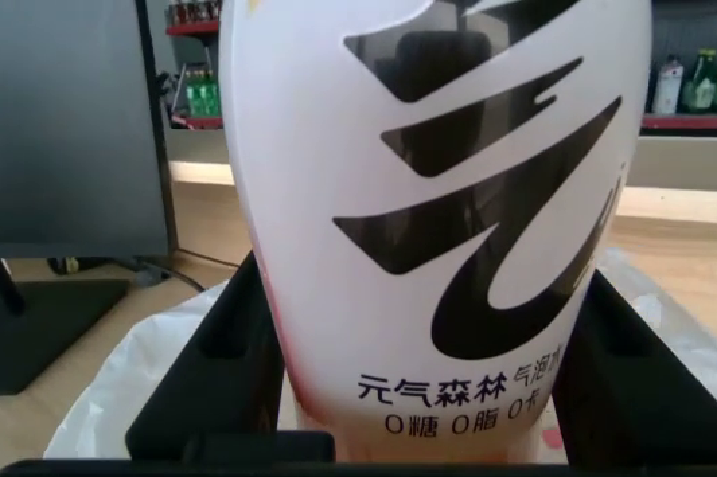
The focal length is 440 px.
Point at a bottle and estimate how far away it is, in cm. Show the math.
Location: (670, 74)
Edge pixels: (663, 113), (674, 55)
Size in the image = sqrt((674 - 663)**2 + (113 - 55)**2) = 59 px
Physical size ~ 17.9 cm
Distance = focal length * physical size / size in the image = 440 * 17.9 / 59 = 133.5 cm
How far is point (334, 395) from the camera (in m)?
0.079
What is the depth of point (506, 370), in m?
0.074
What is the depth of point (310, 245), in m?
0.065
